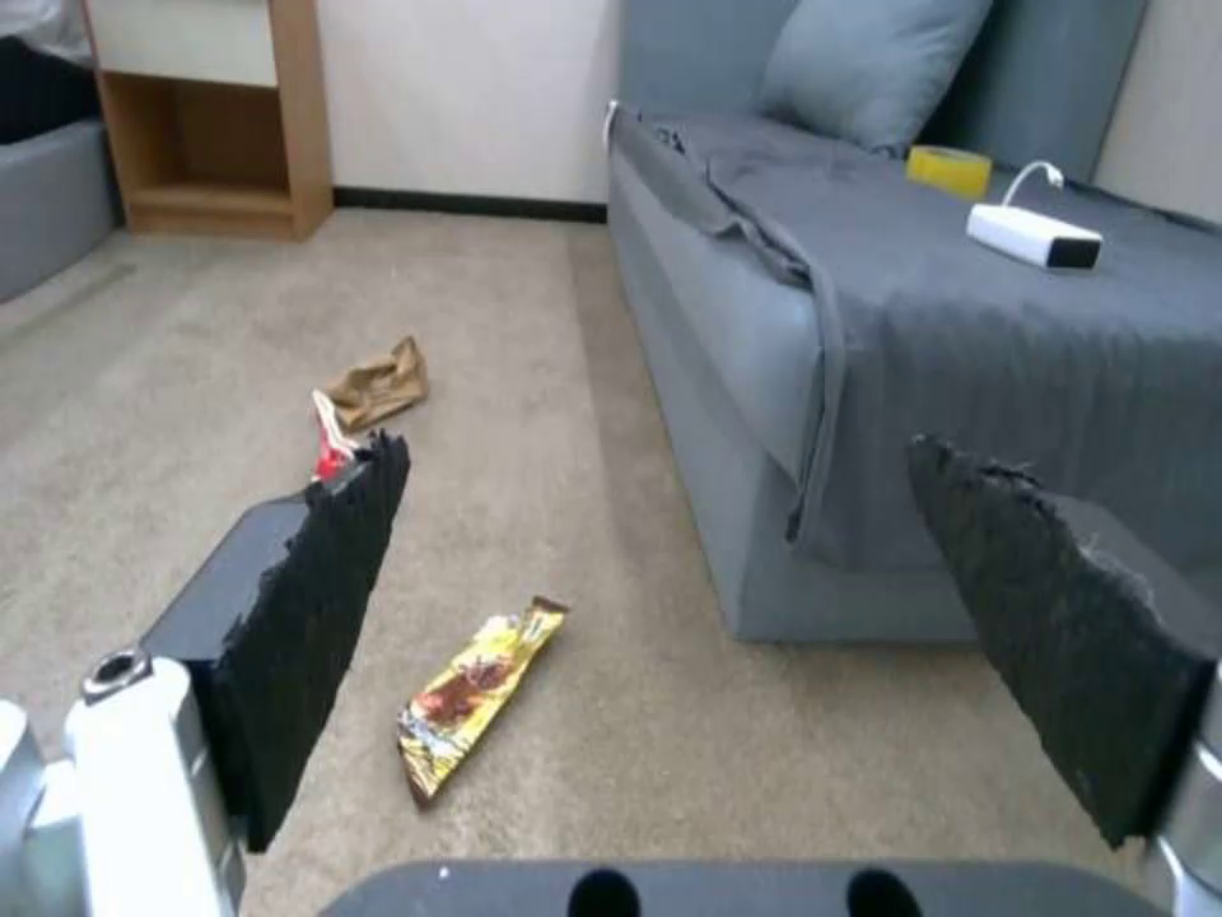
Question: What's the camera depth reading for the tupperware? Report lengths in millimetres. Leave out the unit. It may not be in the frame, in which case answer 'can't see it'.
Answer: can't see it

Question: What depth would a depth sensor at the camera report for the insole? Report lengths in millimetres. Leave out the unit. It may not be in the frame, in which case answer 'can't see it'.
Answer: can't see it

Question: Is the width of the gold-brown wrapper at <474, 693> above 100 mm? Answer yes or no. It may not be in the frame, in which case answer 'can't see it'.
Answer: No.

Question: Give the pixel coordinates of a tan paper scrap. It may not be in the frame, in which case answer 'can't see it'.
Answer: <376, 387>

